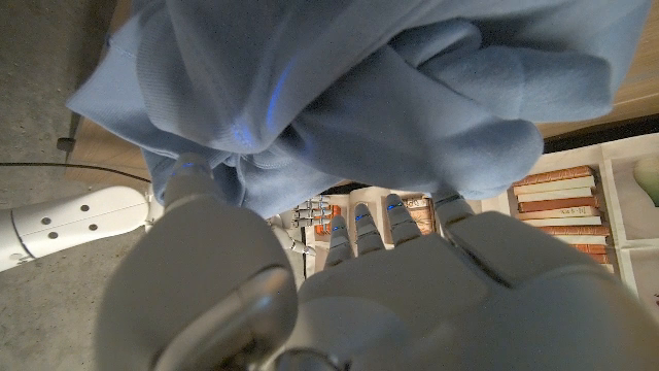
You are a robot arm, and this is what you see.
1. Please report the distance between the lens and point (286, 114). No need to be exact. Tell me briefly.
In this image, the depth of point (286, 114) is roughly 10 centimetres.
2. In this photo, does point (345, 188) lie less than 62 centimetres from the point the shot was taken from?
no
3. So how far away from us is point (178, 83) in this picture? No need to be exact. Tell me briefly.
Measured from the camera, point (178, 83) is 12 centimetres away.
